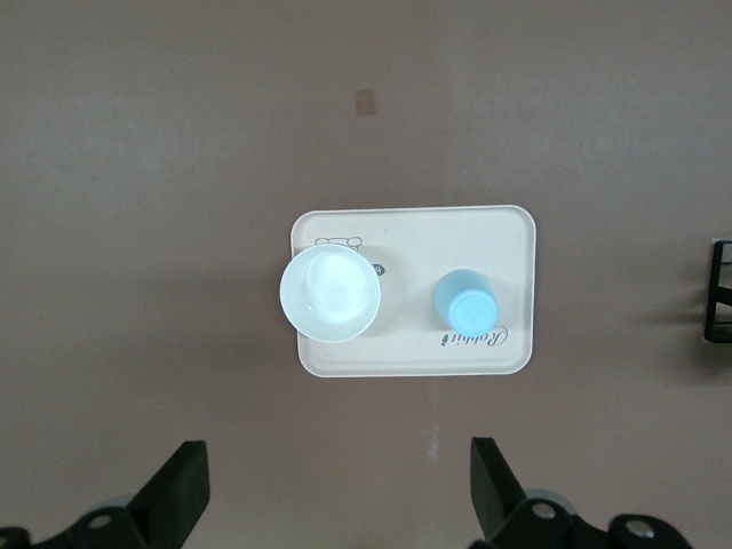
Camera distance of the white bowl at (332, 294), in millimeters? I'd say 565 millimeters.
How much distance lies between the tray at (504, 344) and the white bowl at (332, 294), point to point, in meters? Around 0.235 meters, point to point.
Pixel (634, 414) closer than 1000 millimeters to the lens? Yes
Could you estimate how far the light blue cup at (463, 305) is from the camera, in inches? Looks like 19.2 inches.
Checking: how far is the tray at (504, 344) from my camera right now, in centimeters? Close to 58.2 centimeters.
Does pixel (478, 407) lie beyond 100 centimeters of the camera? No
